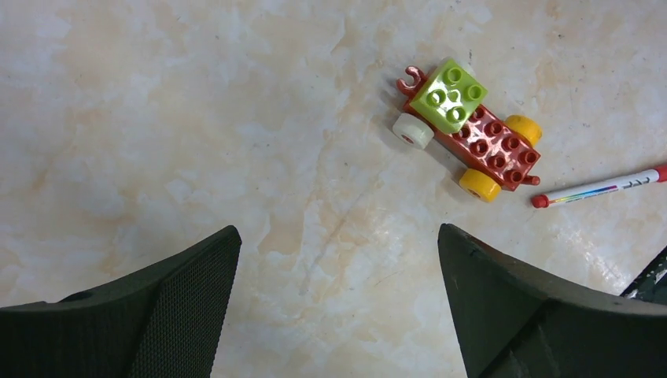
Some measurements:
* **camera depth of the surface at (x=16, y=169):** 23 cm
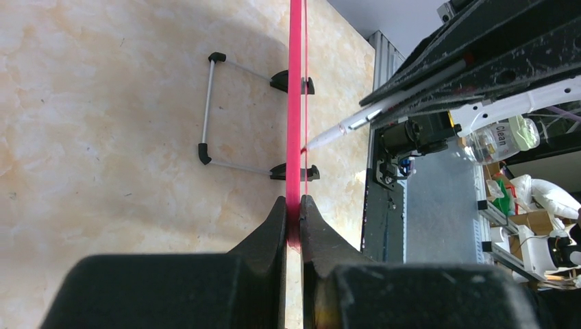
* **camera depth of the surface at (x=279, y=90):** 47 cm
